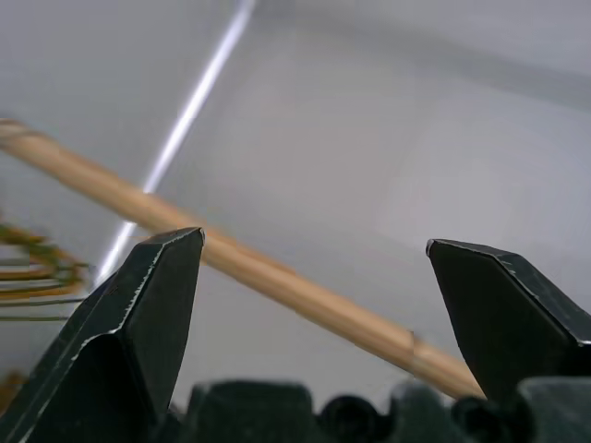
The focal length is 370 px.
Along the camera's viewing axis, the spot at pixel (183, 342) is nine centimetres out.
Along the camera's viewing axis, the spot at pixel (488, 267) is eight centimetres out.
Along the camera's viewing axis, the spot at pixel (540, 387) is five centimetres out.
Along the camera's viewing axis, the spot at pixel (512, 387) is seven centimetres out.
Along the camera's viewing axis, the spot at pixel (102, 305) is six centimetres out.
Along the camera's viewing axis, the spot at pixel (529, 338) is seven centimetres out.
